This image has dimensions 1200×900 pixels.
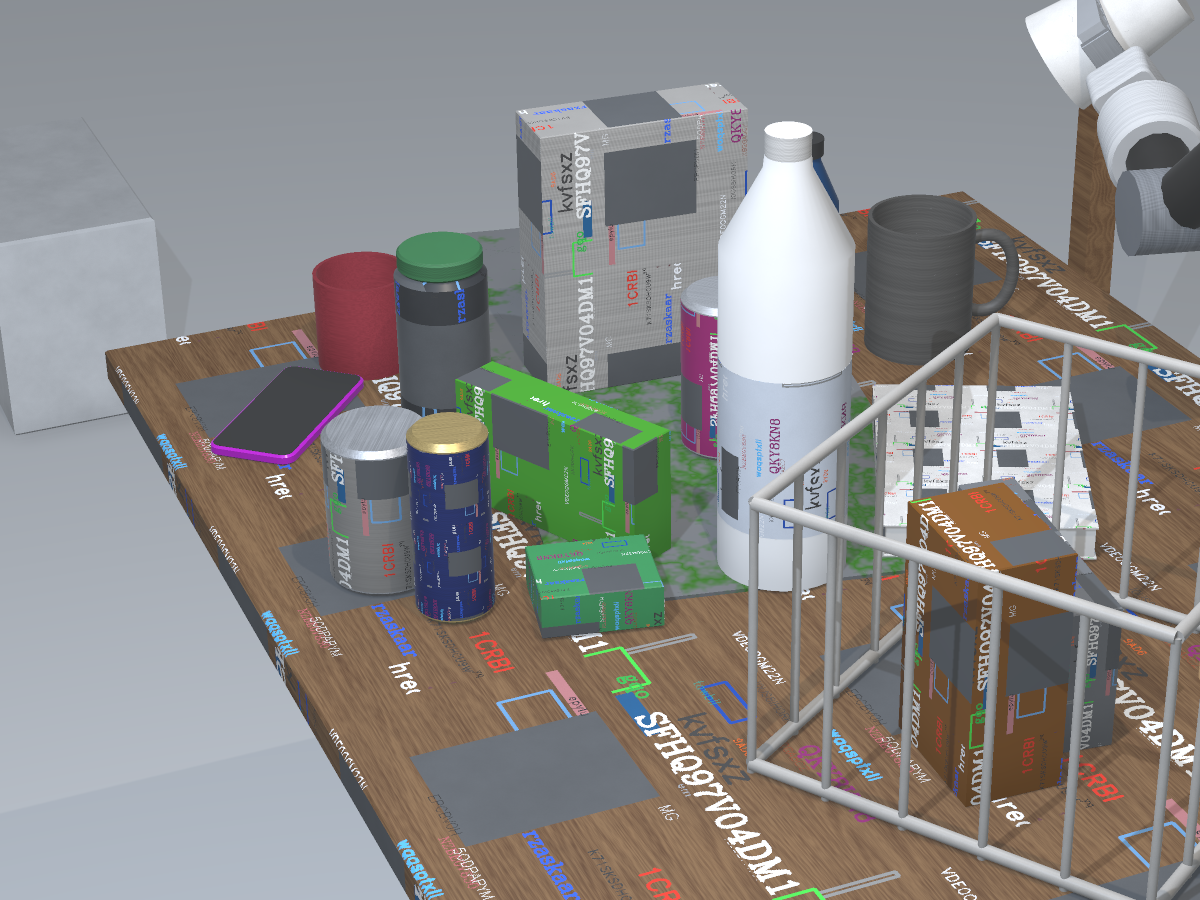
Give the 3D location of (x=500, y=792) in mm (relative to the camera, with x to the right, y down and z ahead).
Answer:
(-59, 204, 1599)

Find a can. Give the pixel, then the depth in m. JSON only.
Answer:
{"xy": [451, 517], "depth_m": 1.725}

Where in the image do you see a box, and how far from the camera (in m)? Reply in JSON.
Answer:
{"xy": [622, 227], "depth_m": 2.005}

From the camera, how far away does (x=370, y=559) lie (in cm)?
178.3

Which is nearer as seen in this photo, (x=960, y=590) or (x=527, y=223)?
(x=960, y=590)

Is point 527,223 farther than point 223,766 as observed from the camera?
No

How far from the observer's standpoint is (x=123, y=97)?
4924mm

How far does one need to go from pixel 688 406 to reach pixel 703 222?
0.161 meters

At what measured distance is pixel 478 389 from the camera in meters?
1.861

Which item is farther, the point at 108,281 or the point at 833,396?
the point at 108,281

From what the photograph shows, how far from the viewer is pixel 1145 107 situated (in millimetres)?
1919

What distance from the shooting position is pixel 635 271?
79.74 inches

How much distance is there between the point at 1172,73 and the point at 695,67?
878 millimetres

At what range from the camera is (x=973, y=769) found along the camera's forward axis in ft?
5.136

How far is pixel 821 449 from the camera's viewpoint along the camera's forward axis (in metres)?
1.576

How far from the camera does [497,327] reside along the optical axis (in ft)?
7.094

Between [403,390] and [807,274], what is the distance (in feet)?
1.409

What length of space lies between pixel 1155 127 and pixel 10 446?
2.188 m

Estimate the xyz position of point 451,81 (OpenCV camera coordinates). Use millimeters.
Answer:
(-275, -682, 4967)
